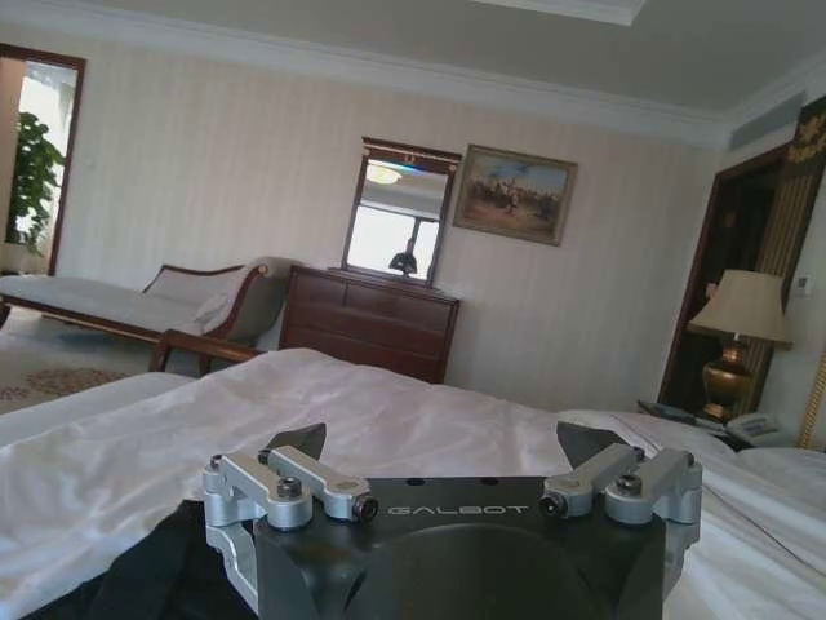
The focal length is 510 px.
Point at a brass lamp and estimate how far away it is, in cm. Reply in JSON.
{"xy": [744, 310], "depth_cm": 227.1}
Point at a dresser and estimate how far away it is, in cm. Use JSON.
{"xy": [359, 319], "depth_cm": 335.6}
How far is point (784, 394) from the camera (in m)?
2.294
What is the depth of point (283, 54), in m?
3.749
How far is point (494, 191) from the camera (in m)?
3.661
